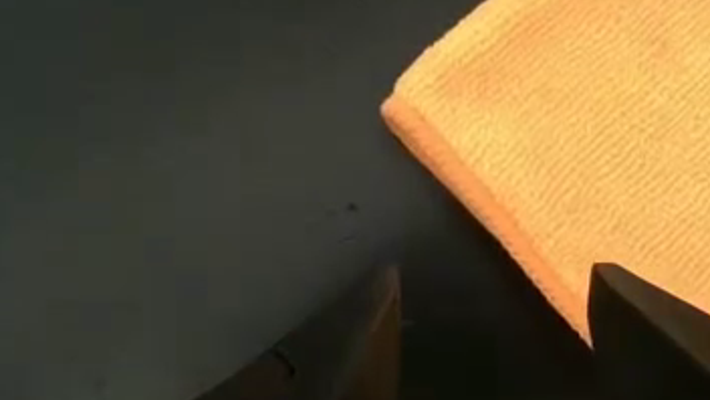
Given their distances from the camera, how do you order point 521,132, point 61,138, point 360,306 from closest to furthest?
point 360,306 < point 521,132 < point 61,138

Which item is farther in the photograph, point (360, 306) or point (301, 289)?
point (301, 289)

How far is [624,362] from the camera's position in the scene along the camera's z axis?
0.284 ft

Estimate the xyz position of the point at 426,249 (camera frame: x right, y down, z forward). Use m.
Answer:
(0.018, 0.012, 0.165)

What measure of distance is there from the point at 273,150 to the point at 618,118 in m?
0.087

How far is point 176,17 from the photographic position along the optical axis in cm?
17.8

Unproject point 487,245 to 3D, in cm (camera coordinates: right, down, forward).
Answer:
(3.4, 1.1, 16.3)

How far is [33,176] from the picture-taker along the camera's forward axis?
177 mm

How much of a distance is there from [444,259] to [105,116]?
9.5 centimetres

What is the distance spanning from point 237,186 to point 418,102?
0.169ft

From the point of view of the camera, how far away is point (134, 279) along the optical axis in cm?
17.2

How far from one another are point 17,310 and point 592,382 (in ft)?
0.474

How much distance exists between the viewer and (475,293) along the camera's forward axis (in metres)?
0.162

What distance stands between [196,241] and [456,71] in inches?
3.06

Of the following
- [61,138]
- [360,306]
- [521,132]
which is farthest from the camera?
[61,138]

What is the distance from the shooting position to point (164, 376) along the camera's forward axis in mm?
169

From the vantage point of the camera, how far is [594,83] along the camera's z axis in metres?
0.153

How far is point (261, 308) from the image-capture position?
168mm

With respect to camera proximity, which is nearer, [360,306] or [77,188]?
[360,306]

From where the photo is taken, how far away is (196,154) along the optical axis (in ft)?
0.570

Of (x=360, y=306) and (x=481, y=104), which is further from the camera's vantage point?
(x=481, y=104)

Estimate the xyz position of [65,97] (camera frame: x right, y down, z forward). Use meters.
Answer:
(-0.074, -0.027, 0.179)

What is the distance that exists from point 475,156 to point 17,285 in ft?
0.390
